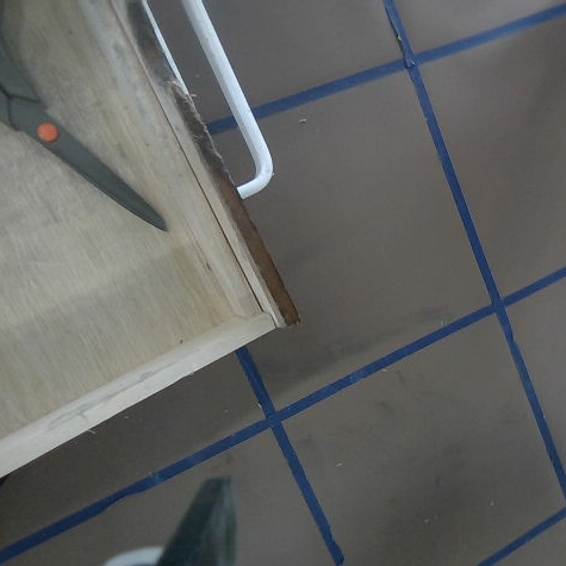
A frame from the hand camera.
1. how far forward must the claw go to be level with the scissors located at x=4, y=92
5.8 inches from the fingertips.
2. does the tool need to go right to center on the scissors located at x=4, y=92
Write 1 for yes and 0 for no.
0
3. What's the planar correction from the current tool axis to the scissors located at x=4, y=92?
Move the gripper 8.0 inches left and 5.8 inches up.
